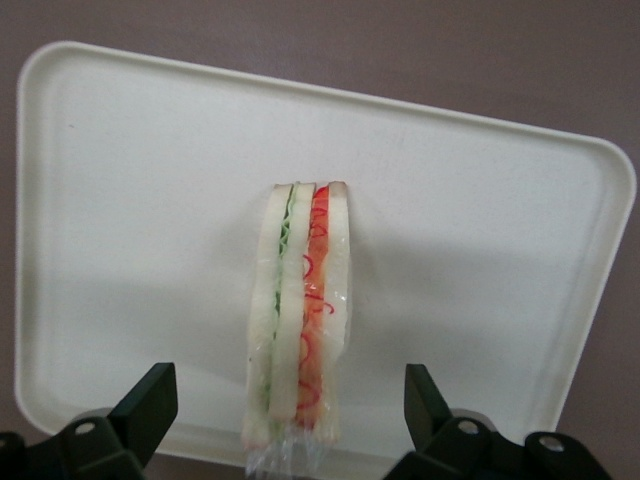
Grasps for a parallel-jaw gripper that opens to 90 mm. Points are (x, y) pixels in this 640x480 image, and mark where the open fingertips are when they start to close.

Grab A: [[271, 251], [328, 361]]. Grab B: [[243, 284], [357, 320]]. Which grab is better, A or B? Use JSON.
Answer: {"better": "B", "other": "too_narrow"}

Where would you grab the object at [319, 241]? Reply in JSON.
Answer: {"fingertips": [[236, 304], [364, 311]]}

